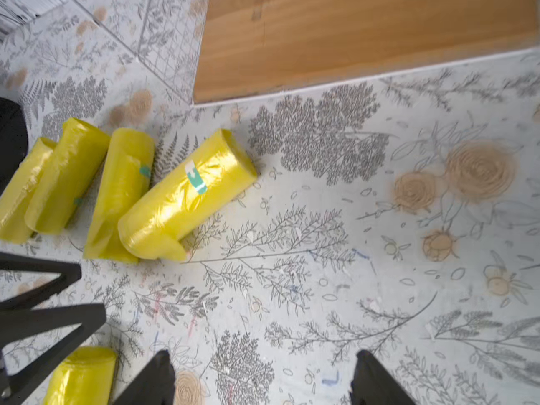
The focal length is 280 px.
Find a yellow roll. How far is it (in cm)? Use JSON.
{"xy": [69, 169], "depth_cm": 34.0}
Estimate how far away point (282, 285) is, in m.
0.23
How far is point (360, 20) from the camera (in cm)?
24.0
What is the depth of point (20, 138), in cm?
47.3
